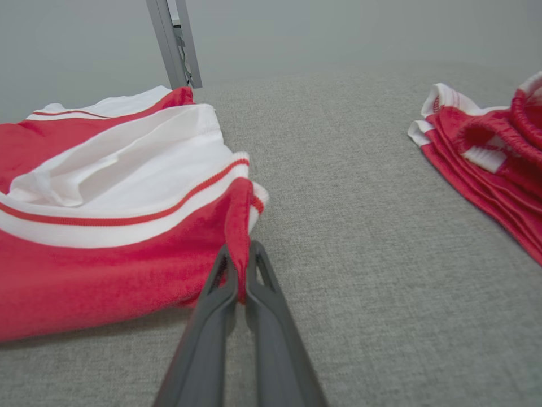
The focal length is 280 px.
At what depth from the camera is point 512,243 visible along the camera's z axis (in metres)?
0.14

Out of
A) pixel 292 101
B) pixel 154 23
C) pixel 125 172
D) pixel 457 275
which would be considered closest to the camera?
pixel 457 275

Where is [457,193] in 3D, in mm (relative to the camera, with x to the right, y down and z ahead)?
(102, -5, 166)

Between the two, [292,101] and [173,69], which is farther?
[173,69]

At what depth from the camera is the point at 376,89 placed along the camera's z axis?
11.22 inches

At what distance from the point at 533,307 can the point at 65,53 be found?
2.412 ft

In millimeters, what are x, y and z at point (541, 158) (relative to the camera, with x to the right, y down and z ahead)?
(125, -21, 141)

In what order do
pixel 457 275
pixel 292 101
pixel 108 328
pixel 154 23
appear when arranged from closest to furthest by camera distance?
pixel 108 328 < pixel 457 275 < pixel 292 101 < pixel 154 23

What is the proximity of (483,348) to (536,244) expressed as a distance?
0.202ft

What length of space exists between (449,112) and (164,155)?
0.621 ft

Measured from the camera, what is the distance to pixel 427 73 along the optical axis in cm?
32.4

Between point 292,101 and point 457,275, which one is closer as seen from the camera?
point 457,275

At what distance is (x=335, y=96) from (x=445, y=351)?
0.753 feet

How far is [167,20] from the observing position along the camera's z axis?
534 mm

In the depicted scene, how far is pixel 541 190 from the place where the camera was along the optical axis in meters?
0.15

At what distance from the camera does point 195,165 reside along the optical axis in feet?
0.54

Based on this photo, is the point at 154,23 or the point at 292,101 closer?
the point at 292,101

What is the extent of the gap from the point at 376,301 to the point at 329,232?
0.04m

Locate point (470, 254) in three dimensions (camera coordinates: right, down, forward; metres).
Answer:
(0.091, 0.024, 0.136)

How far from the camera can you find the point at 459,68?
34.2cm

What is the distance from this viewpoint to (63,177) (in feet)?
0.49

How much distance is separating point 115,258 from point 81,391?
5.4 cm

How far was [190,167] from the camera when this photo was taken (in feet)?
0.53
